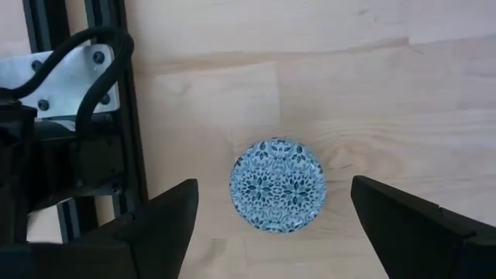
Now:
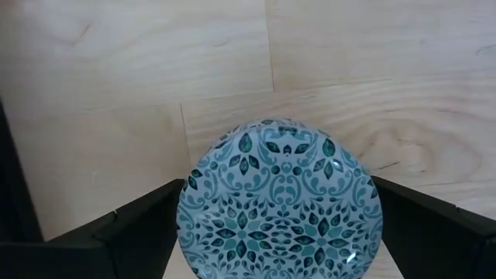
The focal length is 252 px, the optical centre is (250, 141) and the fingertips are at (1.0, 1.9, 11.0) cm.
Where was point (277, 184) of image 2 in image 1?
[275, 164]
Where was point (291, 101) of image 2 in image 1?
[289, 128]
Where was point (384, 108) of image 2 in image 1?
[342, 134]
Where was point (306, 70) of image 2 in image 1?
[298, 112]
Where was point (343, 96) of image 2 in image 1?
[318, 126]
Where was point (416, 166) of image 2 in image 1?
[361, 167]
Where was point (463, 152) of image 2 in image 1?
[389, 161]
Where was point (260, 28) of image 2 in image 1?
[274, 90]
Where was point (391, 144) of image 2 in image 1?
[347, 153]
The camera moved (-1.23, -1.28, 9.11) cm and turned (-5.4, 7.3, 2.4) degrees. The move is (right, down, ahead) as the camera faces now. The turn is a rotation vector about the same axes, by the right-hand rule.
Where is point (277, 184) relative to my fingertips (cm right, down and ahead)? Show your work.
Match in image 1: (275, 164)
Lens distortion: small
With the camera's turn undone = (275, 164) rotated by (5.4, -7.3, -2.4) degrees = (243, 140)
Shift in y = 140 - 184 = -44 px
Pixels from centre = 140 - 141 = -1 px
Depth = (focal length · move down - pixels from centre · move ahead) / shift = (252 · (-1.28) - (-1) · 9.11) / (-44) = (-322.56 - (-9.11)) / (-44) = -313.45 / (-44) = 7.1 cm
Right of the camera = (x - centre x) · depth / focal length = (277 - 250) · 7.1 / 252 = 0.8 cm
Down from the camera = (y - centre y) · depth / focal length = (184 - 141) · 7.1 / 252 = 1.2 cm
Offset = (right, down, depth) - fingertips = (0.8, 1.2, 7.1) - (1.0, 1.9, 11.0) = (-0.2, -0.7, -3.9) cm
Between the fingers? no
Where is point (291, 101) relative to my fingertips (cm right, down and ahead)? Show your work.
Match in image 1: (289, 128)
Lens distortion: small
With the camera's turn undone = (289, 128) rotated by (5.4, -7.3, -2.4) degrees = (256, 103)
Shift in x = 256 - 291 = -35 px
Pixels from centre = 256 - 250 = 6 px
Depth = (focal length · move right - pixels from centre · move ahead) / shift = (252 · (-1.23) - 6 · 9.11) / (-35) = (-309.96 - 54.66) / (-35) = -364.62 / (-35) = 10.4 cm
Right of the camera = (x - centre x) · depth / focal length = (291 - 250) · 10.4 / 252 = 1.7 cm
Down from the camera = (y - centre y) · depth / focal length = (101 - 141) · 10.4 / 252 = -1.7 cm
Offset = (right, down, depth) - fingertips = (1.7, -1.7, 10.4) - (1.0, 1.9, 11.0) = (0.7, -3.6, -0.6) cm
Between the fingers? no
